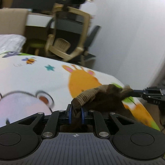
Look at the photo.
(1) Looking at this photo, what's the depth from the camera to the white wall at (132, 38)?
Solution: 74.9 centimetres
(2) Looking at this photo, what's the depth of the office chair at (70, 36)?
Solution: 84.8 centimetres
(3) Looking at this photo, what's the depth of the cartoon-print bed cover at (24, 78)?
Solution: 29.4 centimetres
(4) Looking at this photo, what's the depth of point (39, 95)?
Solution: 27.1 centimetres
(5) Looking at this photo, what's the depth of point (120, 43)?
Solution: 88.3 centimetres
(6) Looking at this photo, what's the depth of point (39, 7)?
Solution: 95.0 centimetres
